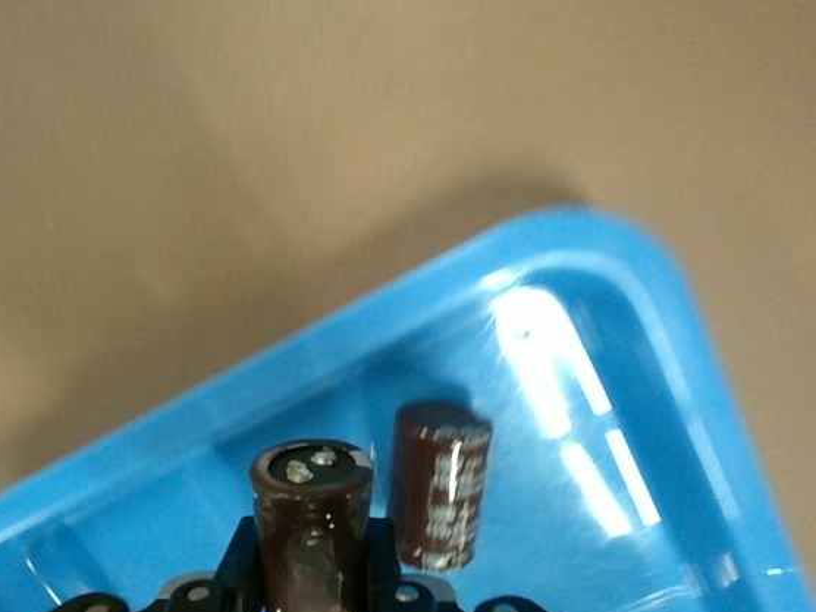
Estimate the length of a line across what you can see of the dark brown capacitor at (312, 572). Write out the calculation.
Real span ≈ 2.4 cm
Opposite edges: (263, 572), (364, 572)
Apparent span = 364 - 263 = 101 px
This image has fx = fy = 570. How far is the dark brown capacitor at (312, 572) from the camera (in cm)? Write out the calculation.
Depth = focal length · real span / apparent span = 570 · 2.4 / 101 = 13.5 cm
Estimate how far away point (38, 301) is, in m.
0.19
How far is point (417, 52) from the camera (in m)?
0.16
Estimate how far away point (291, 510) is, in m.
0.12
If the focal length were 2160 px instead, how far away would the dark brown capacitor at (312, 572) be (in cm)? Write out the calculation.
Depth = focal length · real span / apparent span = 2160 · 2.4 / 101 = 51.3 cm
